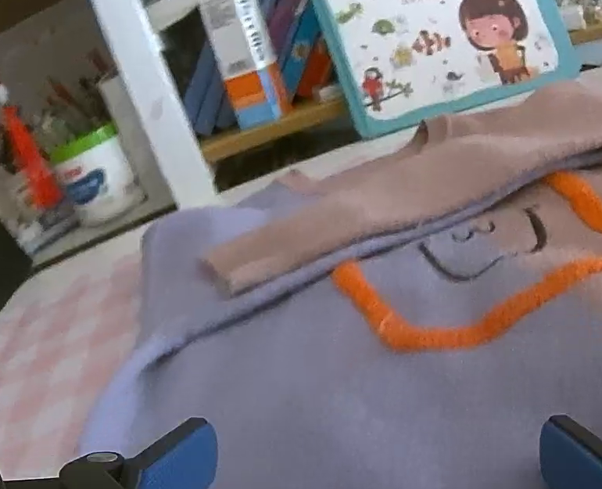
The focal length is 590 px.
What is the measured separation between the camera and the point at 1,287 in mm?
537

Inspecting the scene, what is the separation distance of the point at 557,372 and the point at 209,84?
1.756 feet

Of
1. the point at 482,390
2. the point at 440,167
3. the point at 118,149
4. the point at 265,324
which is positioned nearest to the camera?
the point at 482,390

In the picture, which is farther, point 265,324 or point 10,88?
point 10,88

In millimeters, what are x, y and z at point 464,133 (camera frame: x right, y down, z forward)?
(124, -86, 430)

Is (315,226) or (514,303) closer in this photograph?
(514,303)

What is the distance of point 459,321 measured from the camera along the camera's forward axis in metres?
0.219

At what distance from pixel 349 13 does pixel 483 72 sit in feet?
0.477

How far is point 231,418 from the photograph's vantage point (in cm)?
21.7

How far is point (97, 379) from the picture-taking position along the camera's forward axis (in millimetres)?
308

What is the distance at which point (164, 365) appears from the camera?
0.912 ft

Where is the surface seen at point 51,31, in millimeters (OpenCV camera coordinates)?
(-373, -313, 767)

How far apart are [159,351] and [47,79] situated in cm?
58.7

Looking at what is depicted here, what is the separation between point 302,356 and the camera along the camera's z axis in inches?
9.37

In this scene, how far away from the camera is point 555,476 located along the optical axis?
0.117m

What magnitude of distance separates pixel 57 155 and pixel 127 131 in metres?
0.088

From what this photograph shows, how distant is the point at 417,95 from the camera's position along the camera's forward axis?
54.8 cm

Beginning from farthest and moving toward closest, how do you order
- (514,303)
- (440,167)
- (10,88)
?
(10,88) → (440,167) → (514,303)

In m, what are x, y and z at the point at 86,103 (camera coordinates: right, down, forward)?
(-0.290, -0.189, 0.730)

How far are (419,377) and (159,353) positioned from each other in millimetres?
139

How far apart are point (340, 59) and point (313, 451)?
1.465 ft

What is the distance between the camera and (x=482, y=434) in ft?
0.525

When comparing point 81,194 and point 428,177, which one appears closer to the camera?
point 428,177
